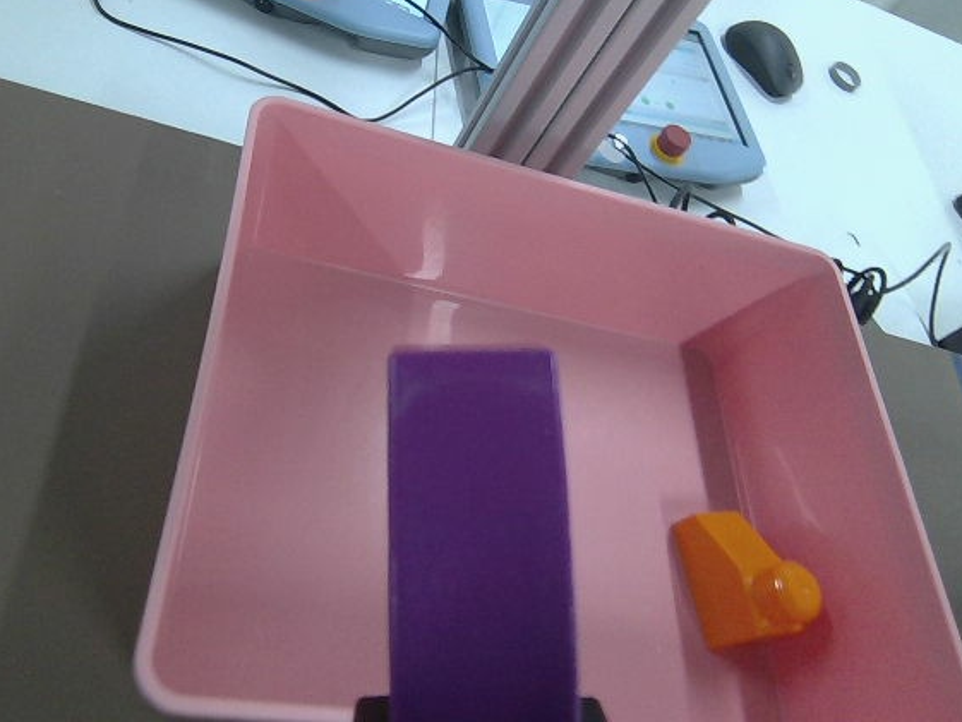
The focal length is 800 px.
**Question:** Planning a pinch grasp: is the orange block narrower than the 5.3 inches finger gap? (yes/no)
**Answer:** yes

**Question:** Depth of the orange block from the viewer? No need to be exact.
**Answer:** about 15 inches

